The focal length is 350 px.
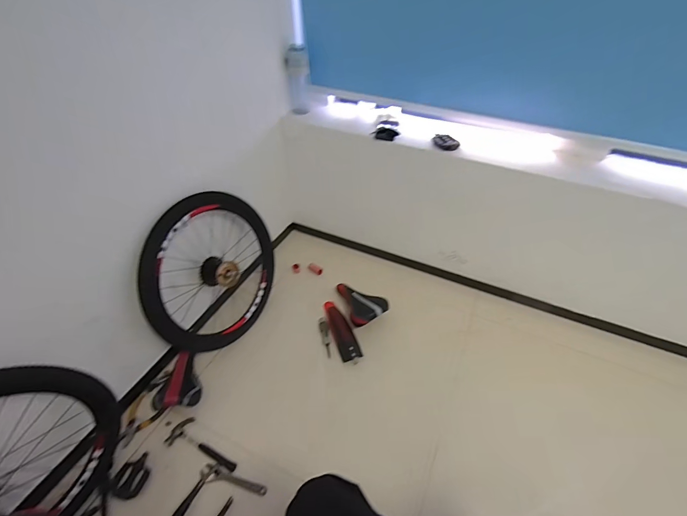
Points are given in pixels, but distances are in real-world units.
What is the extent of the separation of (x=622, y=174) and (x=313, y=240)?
118.9 cm

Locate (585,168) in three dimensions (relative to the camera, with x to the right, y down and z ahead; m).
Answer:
(0.821, -0.303, 1.174)

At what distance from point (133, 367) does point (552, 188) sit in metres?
1.502

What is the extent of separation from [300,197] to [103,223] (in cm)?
85.3

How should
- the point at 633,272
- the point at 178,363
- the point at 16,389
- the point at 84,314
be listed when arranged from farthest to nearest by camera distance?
the point at 633,272, the point at 178,363, the point at 84,314, the point at 16,389

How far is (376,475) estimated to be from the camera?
97.5cm

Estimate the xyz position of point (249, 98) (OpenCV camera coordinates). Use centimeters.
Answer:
(-32.6, -55.5, 123.5)

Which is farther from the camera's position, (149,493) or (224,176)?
(224,176)

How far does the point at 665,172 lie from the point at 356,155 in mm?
1029

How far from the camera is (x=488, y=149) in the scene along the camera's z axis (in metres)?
1.313

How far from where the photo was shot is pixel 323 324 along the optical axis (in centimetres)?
130.7

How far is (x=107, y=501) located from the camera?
0.907 metres

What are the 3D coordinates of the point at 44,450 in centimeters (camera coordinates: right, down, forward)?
(-68.1, 43.9, 79.9)

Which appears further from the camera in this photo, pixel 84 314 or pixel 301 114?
pixel 301 114

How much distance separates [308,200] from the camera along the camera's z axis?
162.5 cm

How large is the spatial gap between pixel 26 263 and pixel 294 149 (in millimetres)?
992

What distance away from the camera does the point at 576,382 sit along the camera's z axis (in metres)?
1.362

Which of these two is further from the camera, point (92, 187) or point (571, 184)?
point (571, 184)

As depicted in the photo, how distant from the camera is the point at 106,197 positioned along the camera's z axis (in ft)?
2.850

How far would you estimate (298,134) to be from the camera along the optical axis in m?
1.438

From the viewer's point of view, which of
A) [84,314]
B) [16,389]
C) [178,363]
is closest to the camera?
[16,389]

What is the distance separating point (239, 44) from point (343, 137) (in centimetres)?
47.2

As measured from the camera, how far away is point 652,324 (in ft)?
4.336
